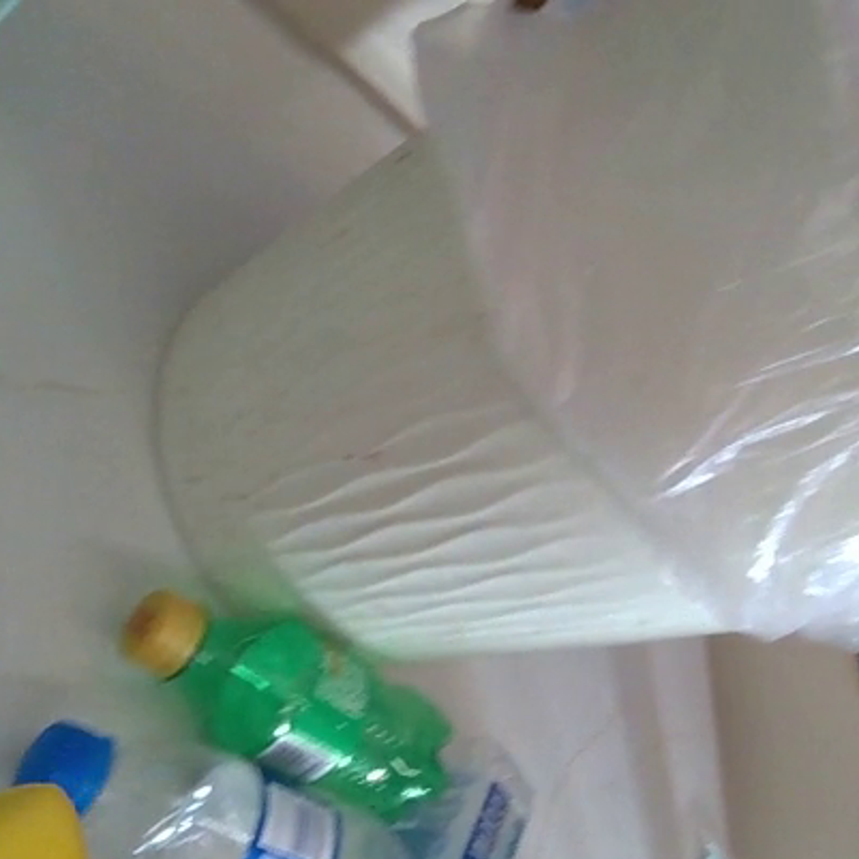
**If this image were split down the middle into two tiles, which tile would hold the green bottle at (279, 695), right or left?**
Left

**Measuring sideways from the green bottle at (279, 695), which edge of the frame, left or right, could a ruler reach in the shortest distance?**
Left

